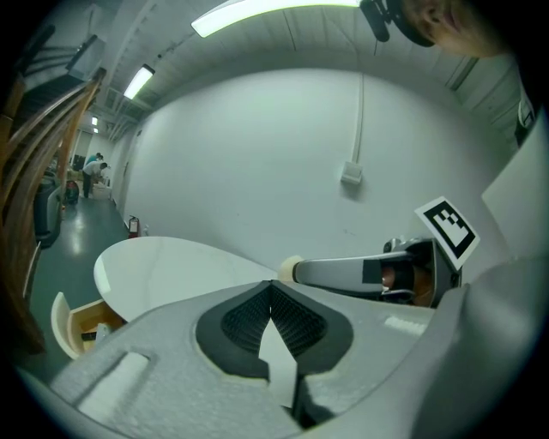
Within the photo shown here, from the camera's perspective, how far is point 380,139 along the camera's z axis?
19.69 inches

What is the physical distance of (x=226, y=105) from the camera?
0.839m

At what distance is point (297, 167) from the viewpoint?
2.099ft

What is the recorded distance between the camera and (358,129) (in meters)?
0.537

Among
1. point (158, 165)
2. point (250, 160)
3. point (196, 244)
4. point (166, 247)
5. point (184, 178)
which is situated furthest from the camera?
point (158, 165)

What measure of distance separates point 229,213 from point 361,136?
2.820 feet

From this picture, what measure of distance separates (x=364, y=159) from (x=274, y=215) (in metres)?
0.544

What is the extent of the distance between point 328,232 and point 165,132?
208.5 cm

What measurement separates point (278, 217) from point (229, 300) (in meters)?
0.597

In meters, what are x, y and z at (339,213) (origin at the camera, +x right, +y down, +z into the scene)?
(0.308, -0.017, 0.567)

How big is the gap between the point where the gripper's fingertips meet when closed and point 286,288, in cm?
1.9

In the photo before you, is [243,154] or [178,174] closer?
[243,154]

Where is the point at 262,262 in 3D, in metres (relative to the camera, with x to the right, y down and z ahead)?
(-0.062, 0.248, 0.684)

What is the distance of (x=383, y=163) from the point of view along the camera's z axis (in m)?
0.500

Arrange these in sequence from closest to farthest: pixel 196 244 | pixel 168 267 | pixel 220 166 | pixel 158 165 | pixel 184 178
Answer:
pixel 168 267 → pixel 196 244 → pixel 220 166 → pixel 184 178 → pixel 158 165

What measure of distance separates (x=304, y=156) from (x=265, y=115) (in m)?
0.419

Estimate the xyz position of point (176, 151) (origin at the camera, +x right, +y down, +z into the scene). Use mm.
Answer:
(-967, -662, 1031)

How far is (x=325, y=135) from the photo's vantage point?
1.951 feet

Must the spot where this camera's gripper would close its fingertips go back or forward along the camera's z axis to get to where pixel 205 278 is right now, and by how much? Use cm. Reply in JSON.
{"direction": "forward", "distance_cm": 32.2}

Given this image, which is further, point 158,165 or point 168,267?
point 158,165

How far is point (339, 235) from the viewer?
22.14 inches

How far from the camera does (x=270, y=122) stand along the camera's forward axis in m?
0.701

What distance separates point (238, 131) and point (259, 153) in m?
0.272

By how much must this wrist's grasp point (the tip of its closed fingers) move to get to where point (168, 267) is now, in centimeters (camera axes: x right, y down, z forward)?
(-40.0, 13.6, 28.0)

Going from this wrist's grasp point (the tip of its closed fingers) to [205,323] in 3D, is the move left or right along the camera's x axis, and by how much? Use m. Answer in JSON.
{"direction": "left", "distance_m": 0.040}

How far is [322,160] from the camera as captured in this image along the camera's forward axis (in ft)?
1.964

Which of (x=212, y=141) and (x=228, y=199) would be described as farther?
(x=212, y=141)
